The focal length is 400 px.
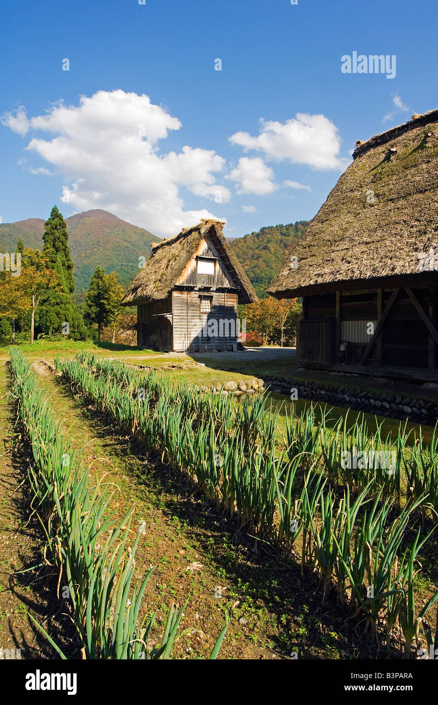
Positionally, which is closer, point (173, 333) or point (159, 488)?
point (159, 488)

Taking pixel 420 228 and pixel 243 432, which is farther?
pixel 420 228

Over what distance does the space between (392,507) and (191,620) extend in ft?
6.61

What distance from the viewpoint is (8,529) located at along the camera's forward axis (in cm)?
321

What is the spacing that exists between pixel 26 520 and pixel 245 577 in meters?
1.94

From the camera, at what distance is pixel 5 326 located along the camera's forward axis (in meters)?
23.3

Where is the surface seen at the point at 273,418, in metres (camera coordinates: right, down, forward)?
(0.65, 0.78, 4.75)

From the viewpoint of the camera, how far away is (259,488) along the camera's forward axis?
279 cm

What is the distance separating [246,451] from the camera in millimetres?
4602

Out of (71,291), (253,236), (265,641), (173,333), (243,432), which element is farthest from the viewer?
(253,236)

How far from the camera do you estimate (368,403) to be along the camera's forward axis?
7.59m

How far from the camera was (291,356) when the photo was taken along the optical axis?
51.5ft

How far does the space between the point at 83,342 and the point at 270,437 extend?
20759 mm

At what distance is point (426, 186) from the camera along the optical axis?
30.5 ft

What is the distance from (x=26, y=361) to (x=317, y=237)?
29.7 feet

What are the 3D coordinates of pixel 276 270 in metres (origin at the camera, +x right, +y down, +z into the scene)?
(6.47, -9.22, 44.56)

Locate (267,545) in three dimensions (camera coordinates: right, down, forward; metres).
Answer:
(0.35, 1.42, 2.93)

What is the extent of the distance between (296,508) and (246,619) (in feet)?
2.31

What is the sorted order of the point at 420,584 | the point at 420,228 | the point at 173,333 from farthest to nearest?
1. the point at 173,333
2. the point at 420,228
3. the point at 420,584

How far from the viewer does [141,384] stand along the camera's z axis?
7.08 meters

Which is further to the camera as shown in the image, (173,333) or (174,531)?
(173,333)

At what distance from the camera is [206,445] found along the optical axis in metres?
3.93

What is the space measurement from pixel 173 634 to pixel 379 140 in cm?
1451
